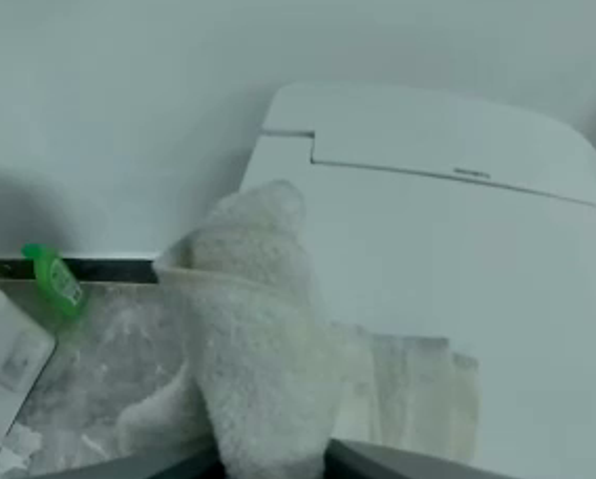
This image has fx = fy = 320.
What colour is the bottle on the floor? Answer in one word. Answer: Green
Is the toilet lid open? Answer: No, the toilet lid is closed.
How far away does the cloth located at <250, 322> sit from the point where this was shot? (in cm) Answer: 9.4
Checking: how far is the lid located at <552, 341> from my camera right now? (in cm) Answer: 15.1
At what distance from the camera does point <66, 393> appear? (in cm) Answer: 56.9
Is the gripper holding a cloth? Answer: Yes, a cloth.
